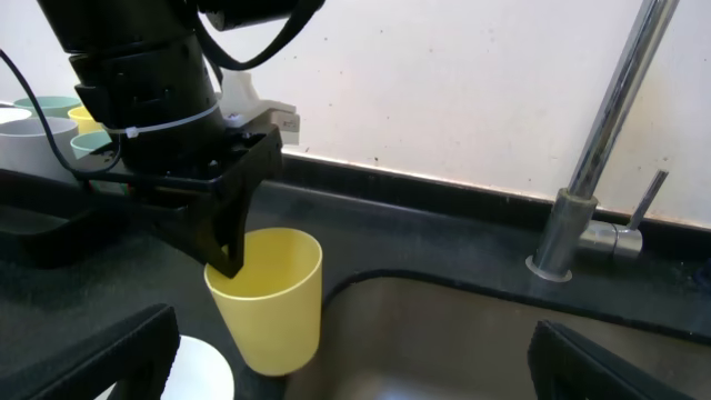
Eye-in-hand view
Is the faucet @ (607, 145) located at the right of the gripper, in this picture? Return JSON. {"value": true}
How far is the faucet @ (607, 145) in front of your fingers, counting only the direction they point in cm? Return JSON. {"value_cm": 25.9}
